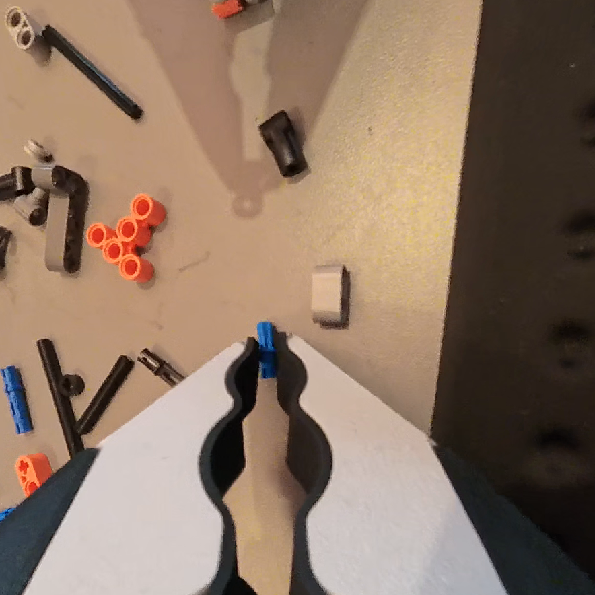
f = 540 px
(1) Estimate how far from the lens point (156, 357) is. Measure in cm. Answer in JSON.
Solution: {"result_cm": 16.4}
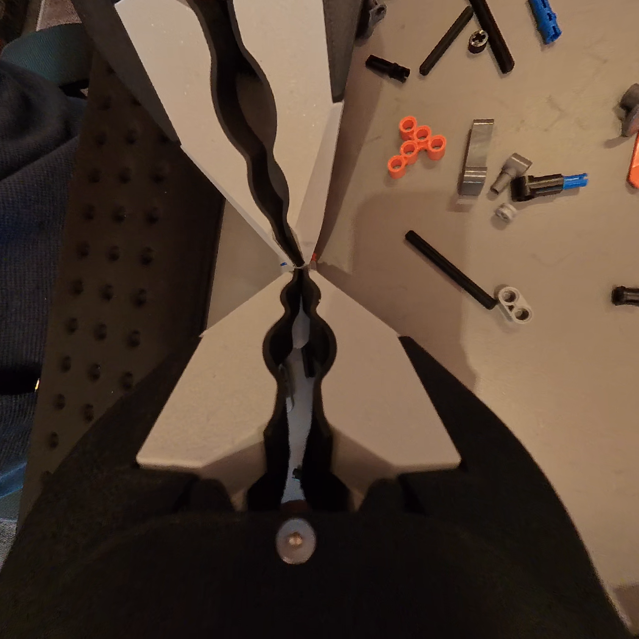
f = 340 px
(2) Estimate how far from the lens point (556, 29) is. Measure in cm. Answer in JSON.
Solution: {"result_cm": 13.8}
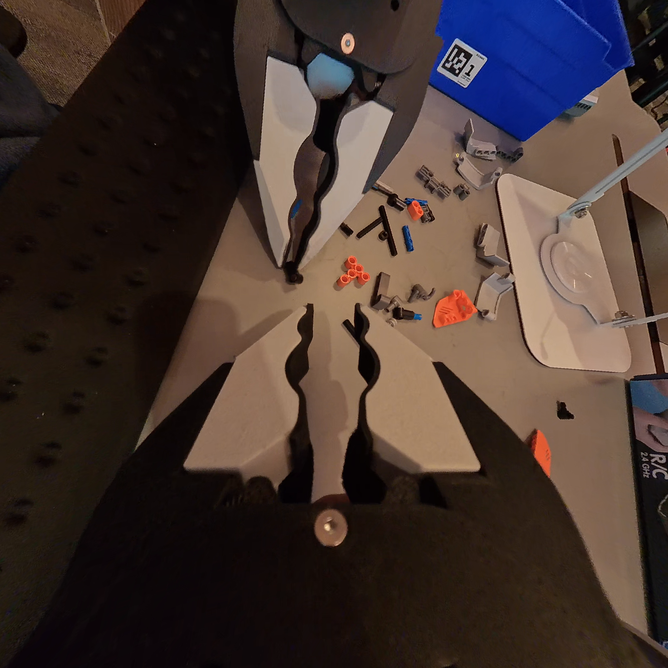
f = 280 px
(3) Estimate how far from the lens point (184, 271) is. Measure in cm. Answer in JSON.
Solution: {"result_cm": 16.1}
